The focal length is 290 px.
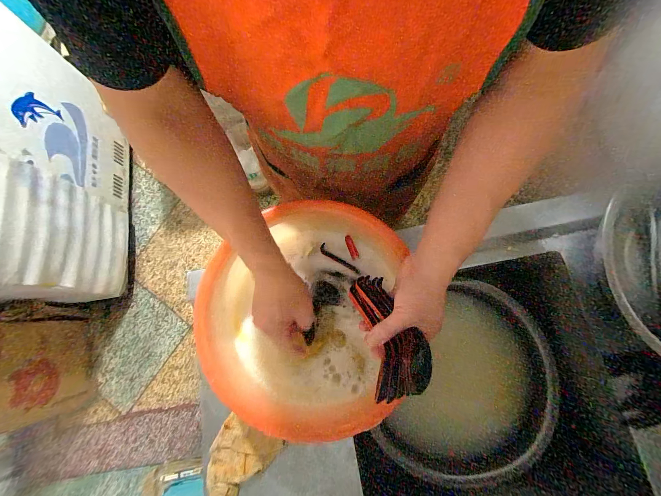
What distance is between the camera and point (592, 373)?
53.0 centimetres

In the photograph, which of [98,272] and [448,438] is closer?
[448,438]

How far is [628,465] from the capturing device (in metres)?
0.472

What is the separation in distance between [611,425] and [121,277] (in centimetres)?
170.2

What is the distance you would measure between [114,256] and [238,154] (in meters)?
1.321

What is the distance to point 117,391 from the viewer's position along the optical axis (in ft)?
4.370

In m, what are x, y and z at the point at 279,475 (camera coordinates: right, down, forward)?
(-0.088, 0.392, 0.496)

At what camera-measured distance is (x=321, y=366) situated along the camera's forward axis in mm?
475

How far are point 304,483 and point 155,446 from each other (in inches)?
46.71

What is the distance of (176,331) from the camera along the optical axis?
4.472ft

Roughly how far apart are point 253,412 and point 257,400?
0.017 m

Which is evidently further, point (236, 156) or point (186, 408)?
point (186, 408)

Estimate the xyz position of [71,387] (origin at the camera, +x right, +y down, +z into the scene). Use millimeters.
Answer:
(-1157, 622, 1282)

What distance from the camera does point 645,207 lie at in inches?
20.21

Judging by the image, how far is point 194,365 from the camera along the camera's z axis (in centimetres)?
132.9

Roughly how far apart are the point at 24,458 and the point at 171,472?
3.400ft

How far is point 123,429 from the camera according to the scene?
1.322m

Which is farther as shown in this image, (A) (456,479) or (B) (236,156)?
(A) (456,479)

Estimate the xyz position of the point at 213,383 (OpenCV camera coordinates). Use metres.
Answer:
(-0.177, 0.205, 0.435)

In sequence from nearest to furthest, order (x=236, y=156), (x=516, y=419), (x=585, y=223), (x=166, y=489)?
(x=236, y=156)
(x=585, y=223)
(x=516, y=419)
(x=166, y=489)

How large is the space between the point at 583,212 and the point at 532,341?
286 mm

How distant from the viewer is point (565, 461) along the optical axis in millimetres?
535

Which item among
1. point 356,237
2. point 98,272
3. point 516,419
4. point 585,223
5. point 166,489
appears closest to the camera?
point 356,237
